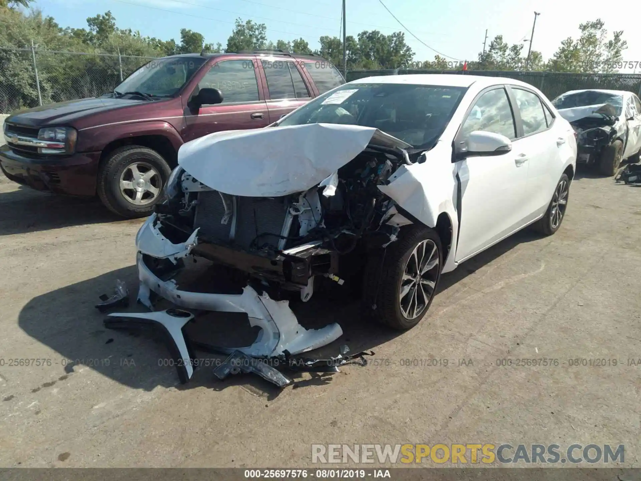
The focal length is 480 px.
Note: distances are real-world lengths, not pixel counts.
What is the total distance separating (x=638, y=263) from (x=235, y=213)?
172 inches

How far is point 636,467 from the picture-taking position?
8.10ft

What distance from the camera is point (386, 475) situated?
2383 millimetres

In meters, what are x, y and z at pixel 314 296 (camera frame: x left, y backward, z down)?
(0.04, -3.61, 0.42)

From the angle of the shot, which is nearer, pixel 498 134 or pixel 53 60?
pixel 498 134

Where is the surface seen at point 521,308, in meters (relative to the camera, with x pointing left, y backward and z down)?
(-1.72, -4.13, 0.58)

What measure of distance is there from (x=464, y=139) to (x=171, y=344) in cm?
265

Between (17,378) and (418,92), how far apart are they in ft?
12.1

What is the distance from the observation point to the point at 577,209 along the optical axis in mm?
7375

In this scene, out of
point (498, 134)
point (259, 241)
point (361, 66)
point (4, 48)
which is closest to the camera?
point (259, 241)

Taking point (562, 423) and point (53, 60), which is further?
point (53, 60)

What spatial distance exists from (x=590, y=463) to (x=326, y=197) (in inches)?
81.5

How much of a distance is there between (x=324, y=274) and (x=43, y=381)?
5.98ft

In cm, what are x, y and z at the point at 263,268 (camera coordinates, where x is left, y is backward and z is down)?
(35, -294, 17)

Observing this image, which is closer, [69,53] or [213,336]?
[213,336]

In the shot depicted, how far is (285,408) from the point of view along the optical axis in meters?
2.78

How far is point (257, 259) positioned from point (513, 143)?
113 inches

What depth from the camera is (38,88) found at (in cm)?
1357

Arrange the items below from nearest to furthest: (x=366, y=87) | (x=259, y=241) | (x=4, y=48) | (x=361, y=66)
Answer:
(x=259, y=241)
(x=366, y=87)
(x=4, y=48)
(x=361, y=66)

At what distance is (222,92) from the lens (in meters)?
6.65

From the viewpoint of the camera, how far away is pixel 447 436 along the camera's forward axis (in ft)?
8.63

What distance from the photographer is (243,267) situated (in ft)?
10.0

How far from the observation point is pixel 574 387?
10.1 ft
